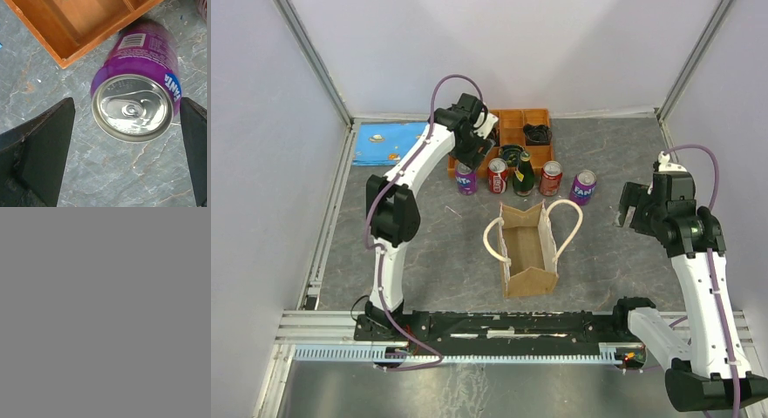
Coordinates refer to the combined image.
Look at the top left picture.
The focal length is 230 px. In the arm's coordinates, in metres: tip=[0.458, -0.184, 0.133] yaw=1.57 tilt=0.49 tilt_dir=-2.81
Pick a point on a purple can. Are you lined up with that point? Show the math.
Purple can: at (135, 100)
Spot straight below the gripper: (125, 99)
Offset right in the picture ≈ 0.006 m
Offset up in the picture ≈ 0.000 m
Picture right, in the arm's axes = (cos(yaw), sin(yaw)) = (cos(1.57), sin(1.57)) = (0.001, 1.000)
Picture up, in the arm's axes = (-sin(yaw), cos(yaw)) = (-1.000, 0.001)
Move = offset right × picture right + offset up × picture up = 0.006 × (0.001, 1.000) + 0.000 × (-1.000, 0.001) = (0.000, 0.006) m
New position = tip + move = (0.458, -0.184) + (0.000, 0.006) = (0.458, -0.178) m
Distance to move = √(0.000² + 0.006²) = 0.006 m
Lined up (within 0.02 m)? 0.006 < 0.02, so yes
